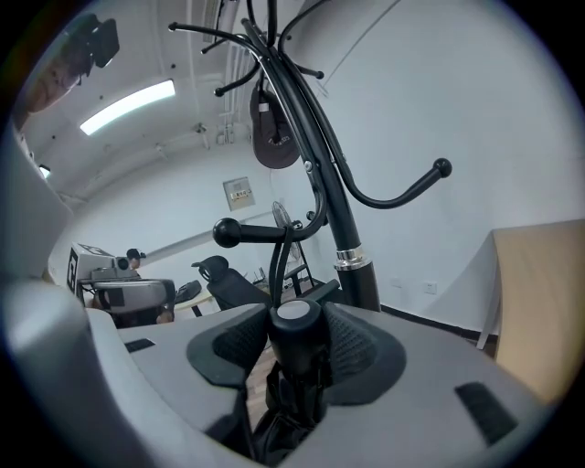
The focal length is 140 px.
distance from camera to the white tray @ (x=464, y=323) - Not found
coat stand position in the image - (x=343, y=220)
